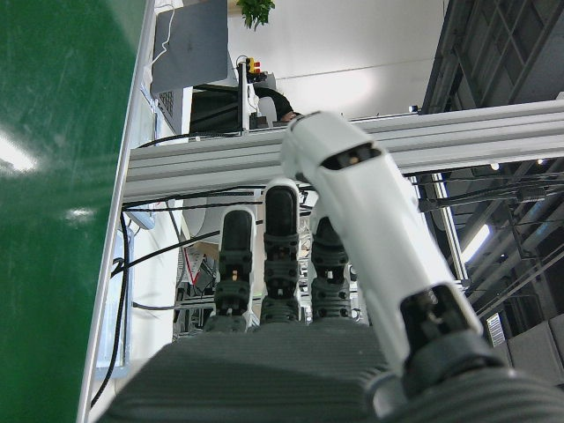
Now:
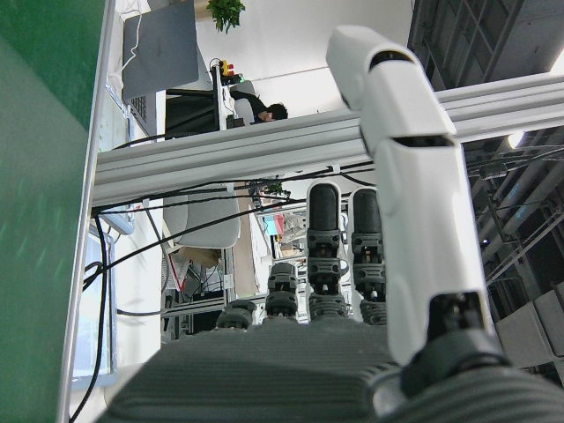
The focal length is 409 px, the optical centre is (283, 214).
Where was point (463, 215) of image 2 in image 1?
moved
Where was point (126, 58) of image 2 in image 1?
[157, 52]
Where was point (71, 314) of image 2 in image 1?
[96, 316]
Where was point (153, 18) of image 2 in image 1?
[186, 14]
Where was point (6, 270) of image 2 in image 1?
[37, 271]
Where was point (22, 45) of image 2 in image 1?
[65, 42]
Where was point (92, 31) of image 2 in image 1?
[131, 28]
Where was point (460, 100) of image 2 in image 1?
[500, 117]
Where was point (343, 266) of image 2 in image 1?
hidden
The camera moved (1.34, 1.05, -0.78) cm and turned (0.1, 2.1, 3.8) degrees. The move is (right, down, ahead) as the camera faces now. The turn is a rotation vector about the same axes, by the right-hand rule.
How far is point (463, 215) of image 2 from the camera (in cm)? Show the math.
Same point in image 1: it moved, so can't triangulate
Estimated depth ≈ 8.5 cm
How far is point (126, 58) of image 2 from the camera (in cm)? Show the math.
Same point in image 1: (157, 52)
Lens distortion: small
Without the rotation = (157, 52) rotated by (-0.1, -2.1, -3.8) degrees = (130, 60)
Parallax in x = 130 - 126 = 4 px, too small to triangulate
Estimated depth ≈ 117.9 cm
